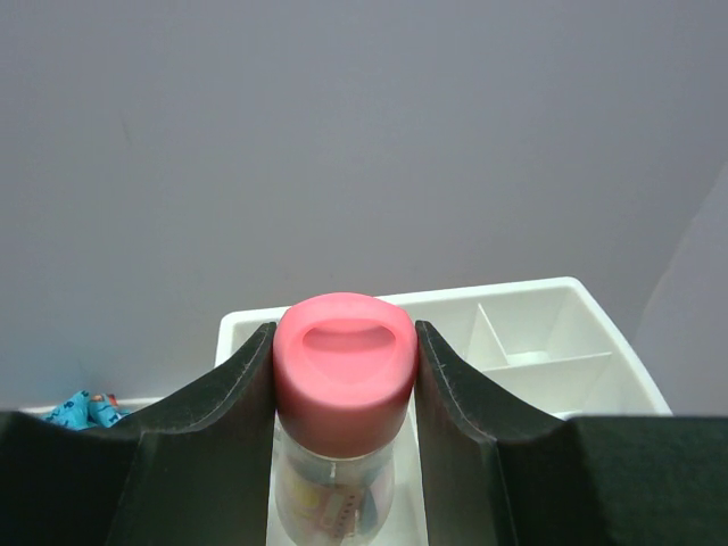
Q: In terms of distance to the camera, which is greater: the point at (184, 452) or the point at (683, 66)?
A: The point at (683, 66).
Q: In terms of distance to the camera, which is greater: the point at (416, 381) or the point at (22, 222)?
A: The point at (22, 222).
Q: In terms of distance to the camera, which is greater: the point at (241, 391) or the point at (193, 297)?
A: The point at (193, 297).
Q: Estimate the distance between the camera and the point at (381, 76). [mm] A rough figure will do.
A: Approx. 347 mm.
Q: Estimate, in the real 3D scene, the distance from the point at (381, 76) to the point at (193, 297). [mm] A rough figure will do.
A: Approx. 284 mm.
